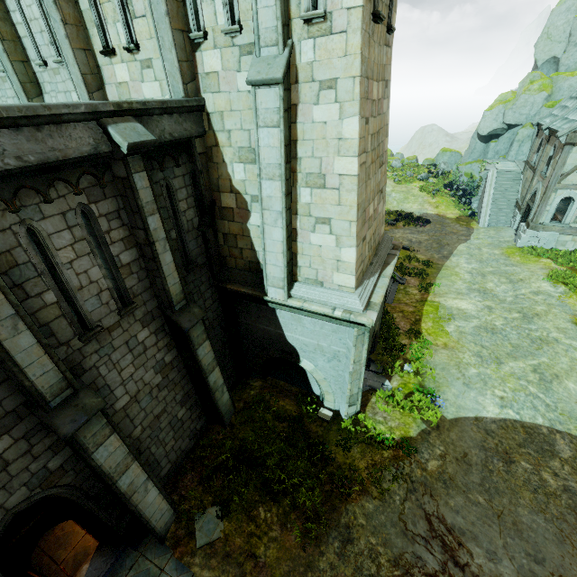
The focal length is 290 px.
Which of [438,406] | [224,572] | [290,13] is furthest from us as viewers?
[438,406]

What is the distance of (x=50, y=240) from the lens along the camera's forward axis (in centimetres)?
530

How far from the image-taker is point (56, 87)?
31.1ft

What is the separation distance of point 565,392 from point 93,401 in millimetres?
15878

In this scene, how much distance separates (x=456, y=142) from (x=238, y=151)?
291 feet

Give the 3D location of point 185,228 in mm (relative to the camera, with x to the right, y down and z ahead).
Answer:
(-2930, -1701, 8188)

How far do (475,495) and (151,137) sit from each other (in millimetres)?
12897

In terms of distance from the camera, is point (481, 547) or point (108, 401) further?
point (481, 547)

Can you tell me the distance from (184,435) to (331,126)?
1000 cm

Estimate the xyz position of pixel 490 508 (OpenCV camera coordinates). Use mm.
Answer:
(5919, 6447, 8438)

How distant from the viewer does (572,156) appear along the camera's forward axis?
59.3ft

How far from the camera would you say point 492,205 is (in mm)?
25891

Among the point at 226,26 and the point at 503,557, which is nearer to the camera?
the point at 226,26

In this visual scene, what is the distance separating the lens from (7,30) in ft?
29.2

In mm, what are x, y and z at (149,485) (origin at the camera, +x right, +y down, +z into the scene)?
(-3595, 5084, 7445)

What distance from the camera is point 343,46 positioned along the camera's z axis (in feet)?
18.6

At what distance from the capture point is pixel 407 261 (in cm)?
2086

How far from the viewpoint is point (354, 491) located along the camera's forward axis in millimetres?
8633

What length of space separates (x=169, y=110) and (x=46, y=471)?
823 centimetres

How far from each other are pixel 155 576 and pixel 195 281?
7.93 metres

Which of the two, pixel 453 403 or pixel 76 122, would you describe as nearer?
pixel 76 122

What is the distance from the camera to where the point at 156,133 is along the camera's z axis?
6551 mm

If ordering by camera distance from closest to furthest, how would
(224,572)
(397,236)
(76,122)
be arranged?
(76,122), (224,572), (397,236)
